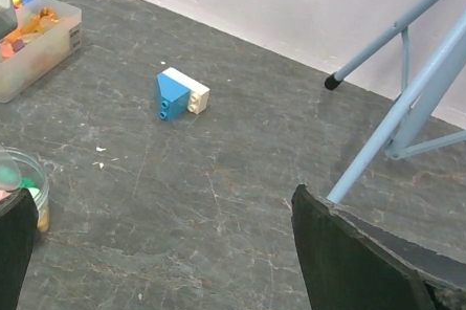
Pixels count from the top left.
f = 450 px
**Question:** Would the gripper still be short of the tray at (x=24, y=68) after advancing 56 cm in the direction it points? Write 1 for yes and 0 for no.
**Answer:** 0

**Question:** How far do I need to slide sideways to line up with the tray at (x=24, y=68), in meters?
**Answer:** 0.172 to the left

